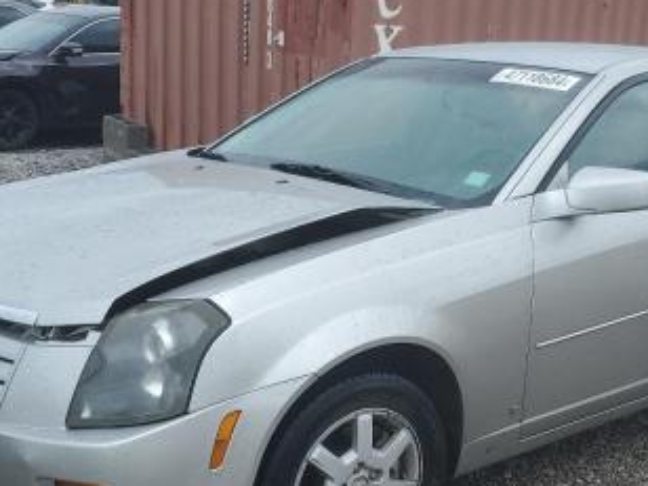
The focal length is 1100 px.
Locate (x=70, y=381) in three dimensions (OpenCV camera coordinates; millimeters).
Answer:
(-614, 338, 2673)

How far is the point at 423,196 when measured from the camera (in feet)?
11.5

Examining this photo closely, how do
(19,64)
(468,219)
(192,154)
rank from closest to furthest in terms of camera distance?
(468,219)
(192,154)
(19,64)

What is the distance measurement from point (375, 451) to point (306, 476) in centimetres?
21

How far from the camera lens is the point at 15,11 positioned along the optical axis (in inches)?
558

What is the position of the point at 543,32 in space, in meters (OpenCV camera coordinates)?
(1.71, -1.62, 8.60)

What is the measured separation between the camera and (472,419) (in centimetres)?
328

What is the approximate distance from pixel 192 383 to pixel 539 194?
136 cm

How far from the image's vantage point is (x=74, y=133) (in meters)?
11.9

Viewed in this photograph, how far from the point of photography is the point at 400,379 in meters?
3.03

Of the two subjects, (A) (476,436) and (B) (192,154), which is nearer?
(A) (476,436)

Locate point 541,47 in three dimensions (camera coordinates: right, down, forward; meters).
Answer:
(0.85, -0.76, 4.33)

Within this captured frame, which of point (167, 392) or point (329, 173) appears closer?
point (167, 392)

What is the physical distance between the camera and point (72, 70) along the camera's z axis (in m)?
11.4

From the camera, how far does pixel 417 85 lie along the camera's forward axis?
4139 mm

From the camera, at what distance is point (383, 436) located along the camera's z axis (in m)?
3.08

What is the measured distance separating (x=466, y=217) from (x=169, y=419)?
1.15 metres

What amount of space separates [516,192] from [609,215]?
1.23 feet

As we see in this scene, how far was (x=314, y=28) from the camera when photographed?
7.40m

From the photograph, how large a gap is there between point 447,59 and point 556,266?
3.92 feet

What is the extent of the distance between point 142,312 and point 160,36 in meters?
6.67

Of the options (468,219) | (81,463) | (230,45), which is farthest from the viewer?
(230,45)

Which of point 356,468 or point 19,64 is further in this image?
point 19,64
